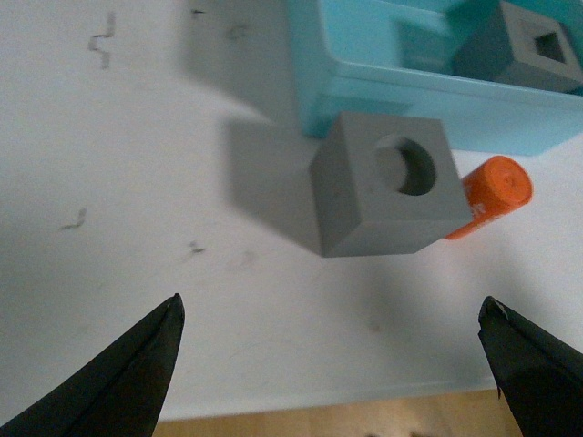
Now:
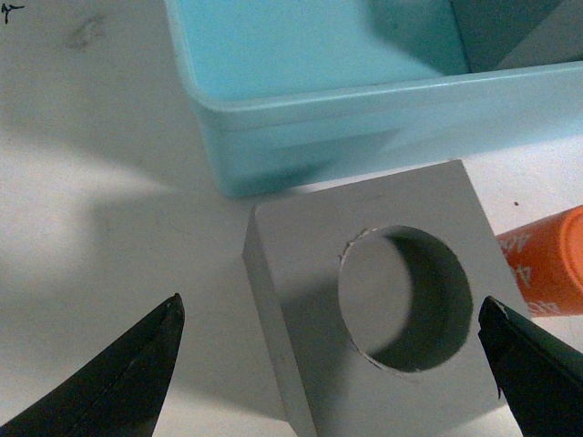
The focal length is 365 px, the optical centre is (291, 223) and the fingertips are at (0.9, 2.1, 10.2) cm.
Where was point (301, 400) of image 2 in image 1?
[346, 211]
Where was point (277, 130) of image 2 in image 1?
[355, 83]
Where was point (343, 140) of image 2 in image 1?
[382, 103]
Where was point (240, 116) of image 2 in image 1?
[344, 67]
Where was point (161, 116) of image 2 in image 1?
[273, 83]
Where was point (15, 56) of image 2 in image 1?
[197, 36]
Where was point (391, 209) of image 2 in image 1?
[402, 131]
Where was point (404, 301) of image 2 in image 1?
[403, 178]
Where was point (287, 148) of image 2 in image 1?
[354, 99]
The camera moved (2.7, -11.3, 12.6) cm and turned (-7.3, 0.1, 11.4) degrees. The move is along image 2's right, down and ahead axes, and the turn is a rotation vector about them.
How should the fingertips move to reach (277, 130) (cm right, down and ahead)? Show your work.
In image 1: (355, 83)
Lens distortion: small
Corrected for the turn = (355, 83) rotated by (7.3, -0.1, -11.4) degrees = (323, 16)
Shift in y = 16 - 130 = -114 px
Pixels from centre = 16 - 223 = -207 px
Depth = (focal length · move down - pixels from centre · move ahead) / shift = (365 · (-11.3) - (-207) · 12.6) / (-114) = (-4124.5 - (-2608.2)) / (-114) = -1516.3 / (-114) = 13.3 cm
Right of the camera = (x - centre x) · depth / focal length = (277 - 291) · 13.3 / 365 = -0.5 cm
Down from the camera = (y - centre y) · depth / focal length = (130 - 223) · 13.3 / 365 = -3.4 cm
Offset = (right, down, depth) - fingertips = (-0.5, -3.4, 13.3) - (0.9, 2.1, 10.2) = (-1.4, -5.5, 3.1) cm
Would the fingertips close on that exact spot? no
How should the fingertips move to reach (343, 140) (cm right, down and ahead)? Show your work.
In image 1: (382, 103)
Lens distortion: small
Corrected for the turn = (382, 103) rotated by (7.3, -0.1, -11.4) degrees = (355, 32)
Shift in y = 32 - 140 = -108 px
Pixels from centre = 32 - 223 = -191 px
Depth = (focal length · move down - pixels from centre · move ahead) / shift = (365 · (-11.3) - (-191) · 12.6) / (-108) = (-4124.5 - (-2406.6)) / (-108) = -1717.9 / (-108) = 15.9 cm
Right of the camera = (x - centre x) · depth / focal length = (343 - 291) · 15.9 / 365 = 2.3 cm
Down from the camera = (y - centre y) · depth / focal length = (140 - 223) · 15.9 / 365 = -3.6 cm
Offset = (right, down, depth) - fingertips = (2.3, -3.6, 15.9) - (0.9, 2.1, 10.2) = (1.4, -5.7, 5.7) cm
Would the fingertips close on that exact spot? no
